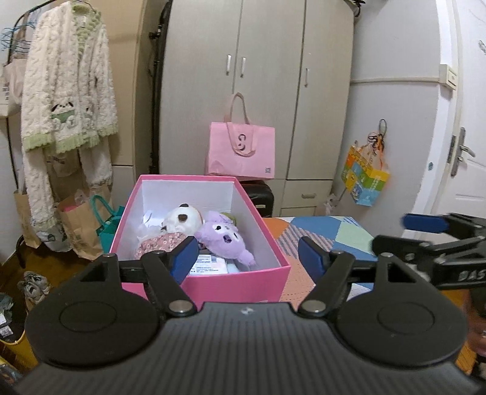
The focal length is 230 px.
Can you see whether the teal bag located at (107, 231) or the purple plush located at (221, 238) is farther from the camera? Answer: The teal bag
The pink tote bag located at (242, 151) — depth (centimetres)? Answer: Approximately 104.5 centimetres
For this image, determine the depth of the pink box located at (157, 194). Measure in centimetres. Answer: Approximately 45.2 centimetres
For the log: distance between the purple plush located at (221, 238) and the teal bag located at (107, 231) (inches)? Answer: Approximately 33.2 inches
